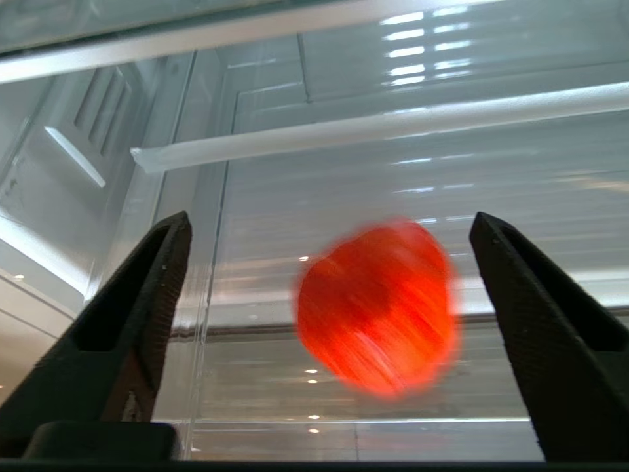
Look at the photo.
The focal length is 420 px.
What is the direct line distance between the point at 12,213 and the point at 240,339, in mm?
172 millimetres
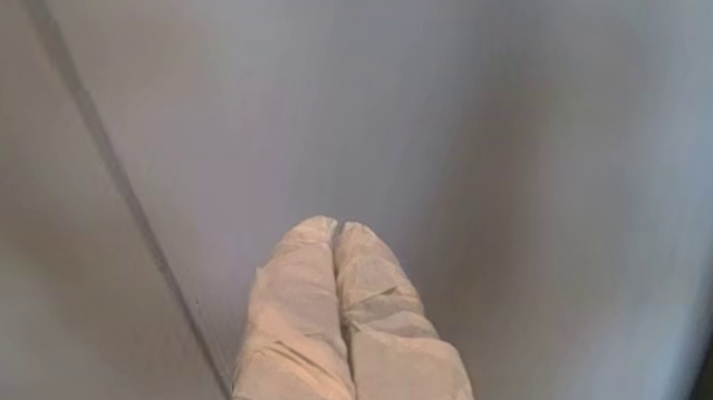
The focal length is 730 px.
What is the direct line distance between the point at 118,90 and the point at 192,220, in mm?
133 millimetres
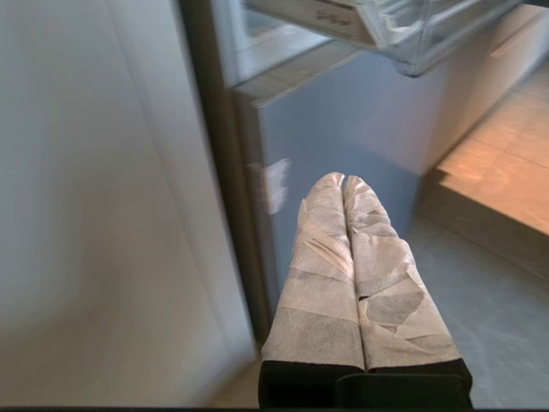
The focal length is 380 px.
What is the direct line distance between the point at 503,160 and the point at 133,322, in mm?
1563 millimetres
